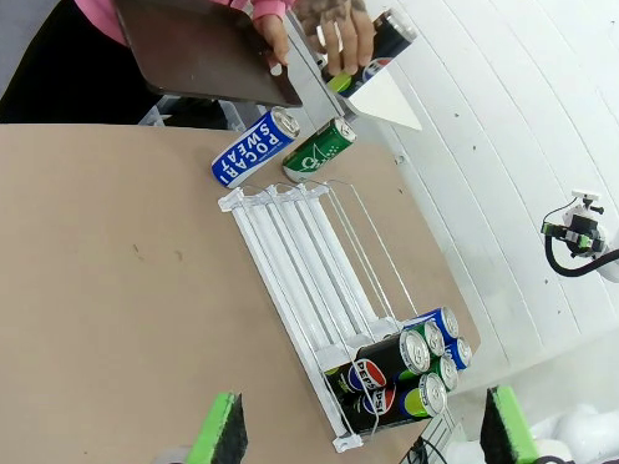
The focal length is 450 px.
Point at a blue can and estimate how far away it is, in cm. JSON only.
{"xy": [277, 129], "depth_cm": 55.0}
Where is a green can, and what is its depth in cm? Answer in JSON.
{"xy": [335, 136], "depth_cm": 68.2}
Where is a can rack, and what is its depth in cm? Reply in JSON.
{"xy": [304, 266], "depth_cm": 67.0}
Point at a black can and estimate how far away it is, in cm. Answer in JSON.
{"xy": [415, 401], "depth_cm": 50.7}
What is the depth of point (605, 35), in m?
1.459
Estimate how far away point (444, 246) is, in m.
2.097
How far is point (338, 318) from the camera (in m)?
0.675
